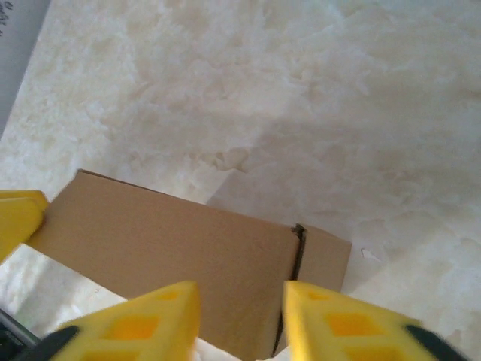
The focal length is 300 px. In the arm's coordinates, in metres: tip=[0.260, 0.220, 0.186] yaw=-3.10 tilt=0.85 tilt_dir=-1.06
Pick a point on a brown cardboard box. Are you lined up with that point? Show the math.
Brown cardboard box: pixel (137, 240)
Spot straight below the gripper: (271, 290)
Gap right in the picture ≈ -0.074 m
Gap up in the picture ≈ 0.023 m
Picture right, in the arm's axes = (cos(yaw), sin(yaw)) = (cos(-3.10), sin(-3.10)) = (-0.999, -0.042)
Picture up, in the arm's axes = (-sin(yaw), cos(yaw)) = (0.042, -0.999)
Move = gap right · picture right + gap up · picture up = -0.074 · (-0.999, -0.042) + 0.023 · (0.042, -0.999) = (0.075, -0.020) m
Target = tip + move = (0.260, 0.220) + (0.075, -0.020) = (0.335, 0.200) m
Length of the move = √(0.075² + (-0.020)²) = 0.078 m
Lined up (within 0.02 m)? 0.078 ≥ 0.02, so no
